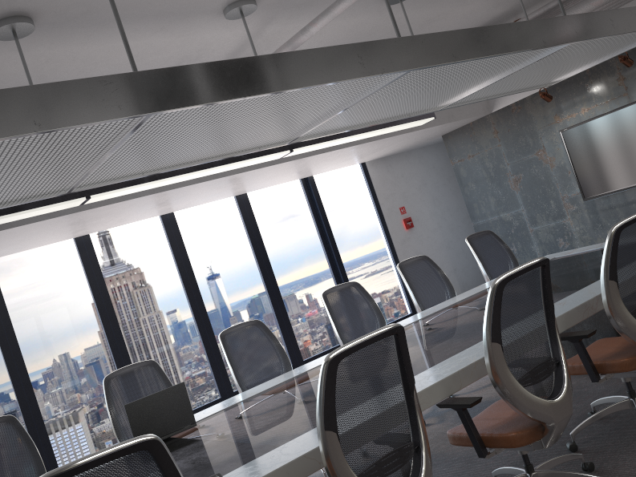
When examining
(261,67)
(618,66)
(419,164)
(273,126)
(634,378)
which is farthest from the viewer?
(419,164)

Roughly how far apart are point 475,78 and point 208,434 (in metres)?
3.12

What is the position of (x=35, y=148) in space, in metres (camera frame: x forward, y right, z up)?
(3.03, -1.22, 0.39)

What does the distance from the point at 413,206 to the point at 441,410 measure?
6.07 meters

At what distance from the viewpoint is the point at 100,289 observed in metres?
8.37

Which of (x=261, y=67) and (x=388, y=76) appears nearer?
(x=261, y=67)

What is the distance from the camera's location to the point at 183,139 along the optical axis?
12.7 feet

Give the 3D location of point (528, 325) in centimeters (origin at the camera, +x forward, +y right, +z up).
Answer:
(333, 97, -40)

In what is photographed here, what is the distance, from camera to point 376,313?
6080mm

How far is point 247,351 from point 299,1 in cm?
268

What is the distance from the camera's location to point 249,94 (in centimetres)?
334

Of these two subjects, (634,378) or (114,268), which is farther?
(114,268)

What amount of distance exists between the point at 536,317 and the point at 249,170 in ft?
15.4

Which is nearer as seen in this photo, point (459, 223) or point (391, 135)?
point (391, 135)

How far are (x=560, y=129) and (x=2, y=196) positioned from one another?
7.45 m

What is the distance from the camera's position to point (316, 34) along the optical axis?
6422 millimetres

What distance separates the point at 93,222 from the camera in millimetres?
7402

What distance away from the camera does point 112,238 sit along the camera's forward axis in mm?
8594

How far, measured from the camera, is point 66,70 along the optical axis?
203 inches

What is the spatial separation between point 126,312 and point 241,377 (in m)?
3.78

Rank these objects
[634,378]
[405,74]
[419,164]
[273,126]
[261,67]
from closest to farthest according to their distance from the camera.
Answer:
1. [261,67]
2. [405,74]
3. [273,126]
4. [634,378]
5. [419,164]

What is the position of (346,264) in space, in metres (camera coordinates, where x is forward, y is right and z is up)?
(10.45, 0.42, -0.38)

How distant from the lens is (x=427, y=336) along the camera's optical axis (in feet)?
15.3
